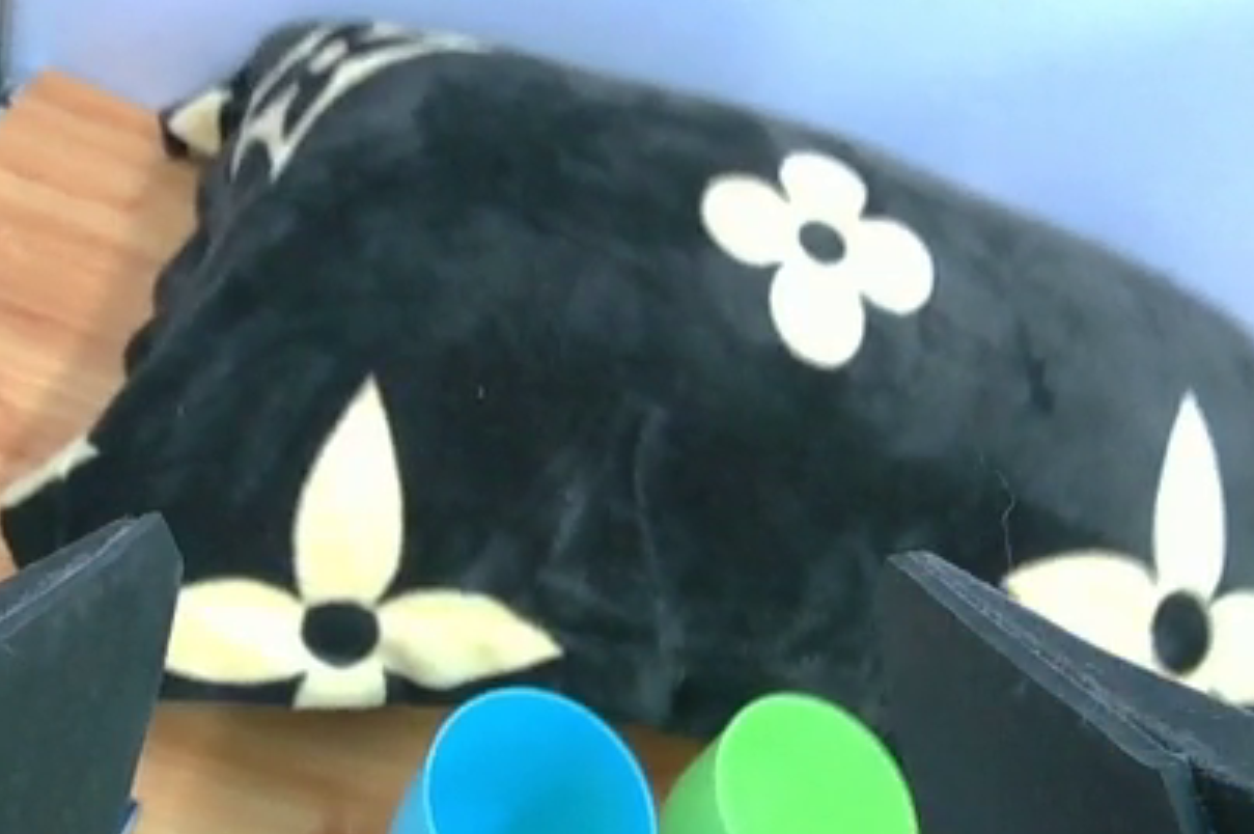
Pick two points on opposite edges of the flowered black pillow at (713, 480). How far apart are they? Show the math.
Real size ≈ 28.4 cm
Edge pixels: (695, 733), (740, 109)
Size in the image = √((740 − 695)² + (733 − 109)²) = 626 px
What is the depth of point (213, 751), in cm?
54.1
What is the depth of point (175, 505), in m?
0.46
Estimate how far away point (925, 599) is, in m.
0.13
